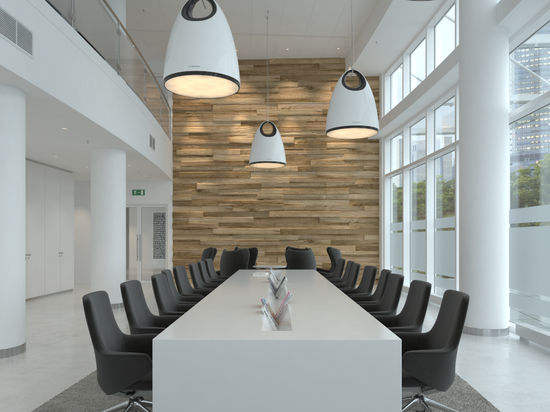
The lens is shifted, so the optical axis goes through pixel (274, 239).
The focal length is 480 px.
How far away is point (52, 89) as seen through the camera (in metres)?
5.84

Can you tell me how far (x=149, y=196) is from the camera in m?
14.3

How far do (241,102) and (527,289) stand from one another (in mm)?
9930

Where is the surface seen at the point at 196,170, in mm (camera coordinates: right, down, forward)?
(-2354, -2055, 14247)

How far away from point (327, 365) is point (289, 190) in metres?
11.5

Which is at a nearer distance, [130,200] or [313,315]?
[313,315]

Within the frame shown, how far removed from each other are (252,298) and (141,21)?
9.60m

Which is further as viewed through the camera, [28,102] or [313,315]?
[28,102]

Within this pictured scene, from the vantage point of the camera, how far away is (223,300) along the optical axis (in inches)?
184

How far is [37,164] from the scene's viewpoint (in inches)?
421

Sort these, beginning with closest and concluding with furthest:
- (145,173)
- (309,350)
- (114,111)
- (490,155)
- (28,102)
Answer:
(309,350)
(28,102)
(490,155)
(114,111)
(145,173)

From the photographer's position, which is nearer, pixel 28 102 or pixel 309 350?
pixel 309 350

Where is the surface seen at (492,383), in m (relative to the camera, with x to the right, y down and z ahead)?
(2.02, 1.35, 4.44)

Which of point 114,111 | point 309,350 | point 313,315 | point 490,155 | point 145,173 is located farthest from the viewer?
point 145,173

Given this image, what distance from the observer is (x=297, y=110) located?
14.1 metres

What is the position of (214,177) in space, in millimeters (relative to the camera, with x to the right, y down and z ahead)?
(-1819, -1826, 14213)

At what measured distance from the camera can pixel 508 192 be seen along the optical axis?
669 centimetres

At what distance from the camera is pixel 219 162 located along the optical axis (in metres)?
14.2

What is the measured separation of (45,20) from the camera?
18.6ft

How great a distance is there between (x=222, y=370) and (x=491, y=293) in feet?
16.3

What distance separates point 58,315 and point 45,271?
125 inches

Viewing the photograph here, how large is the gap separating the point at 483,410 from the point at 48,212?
10385 mm

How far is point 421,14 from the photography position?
1019cm
